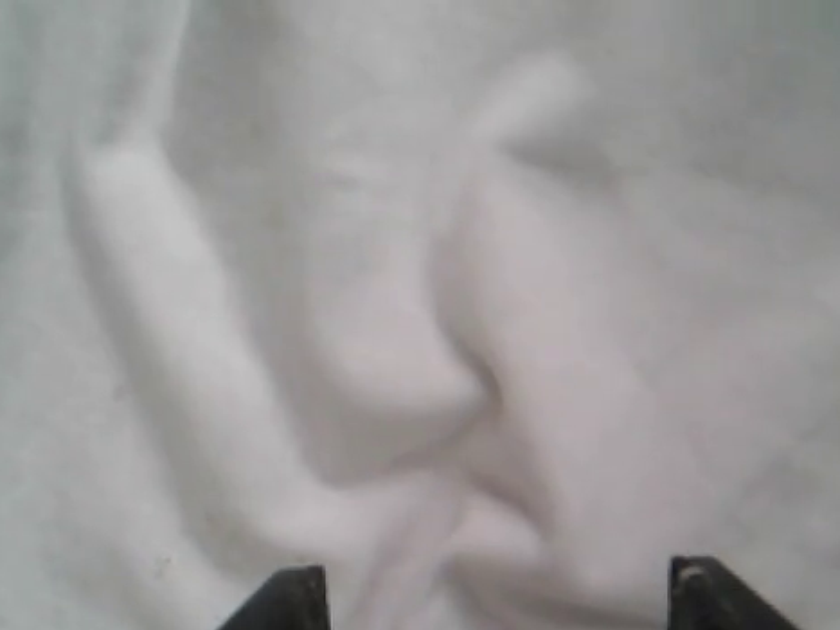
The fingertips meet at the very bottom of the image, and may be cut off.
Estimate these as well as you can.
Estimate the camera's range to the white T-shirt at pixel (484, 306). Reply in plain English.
Maybe 16.1 centimetres.
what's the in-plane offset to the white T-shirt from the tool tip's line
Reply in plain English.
Shift 0.2 centimetres left and 3.0 centimetres up.
